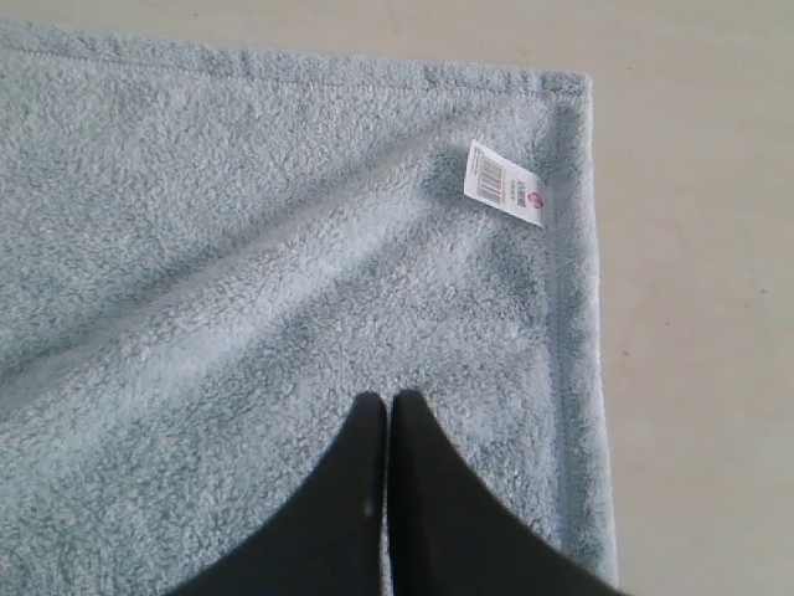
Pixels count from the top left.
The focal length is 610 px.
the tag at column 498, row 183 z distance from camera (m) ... 0.273
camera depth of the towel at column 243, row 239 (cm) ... 25.4
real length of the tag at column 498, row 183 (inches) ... 1.5
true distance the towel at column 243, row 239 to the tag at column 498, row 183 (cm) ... 11.3
